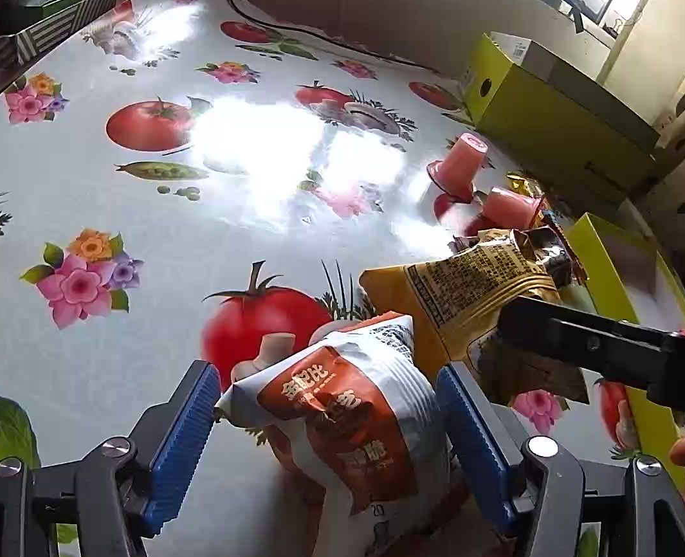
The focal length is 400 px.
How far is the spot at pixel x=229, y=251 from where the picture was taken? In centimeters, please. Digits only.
19.5

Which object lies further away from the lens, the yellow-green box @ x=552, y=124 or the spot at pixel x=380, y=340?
yellow-green box @ x=552, y=124

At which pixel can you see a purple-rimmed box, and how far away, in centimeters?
Not found.

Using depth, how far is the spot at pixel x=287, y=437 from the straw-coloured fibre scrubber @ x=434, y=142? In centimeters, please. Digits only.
Can't see any straw-coloured fibre scrubber.

